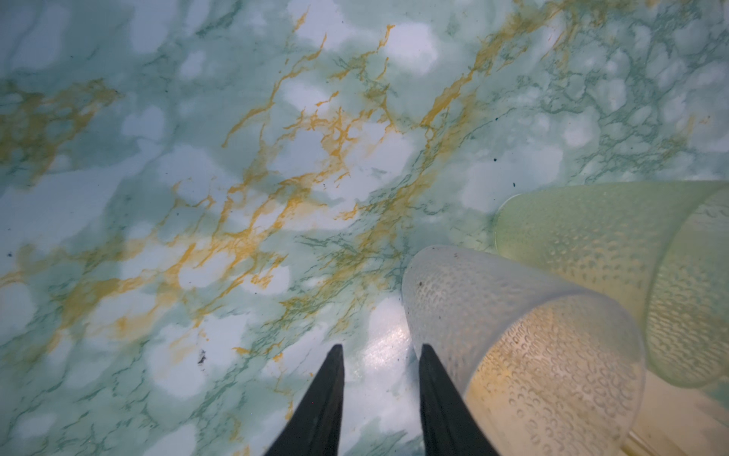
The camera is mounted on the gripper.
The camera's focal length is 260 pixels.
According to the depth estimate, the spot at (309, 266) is 0.163 metres from the camera.
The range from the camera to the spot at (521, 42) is 0.160 metres.
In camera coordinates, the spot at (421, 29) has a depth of 0.147 metres.
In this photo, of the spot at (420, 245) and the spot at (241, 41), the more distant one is the spot at (420, 245).
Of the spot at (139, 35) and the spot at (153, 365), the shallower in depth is the spot at (139, 35).
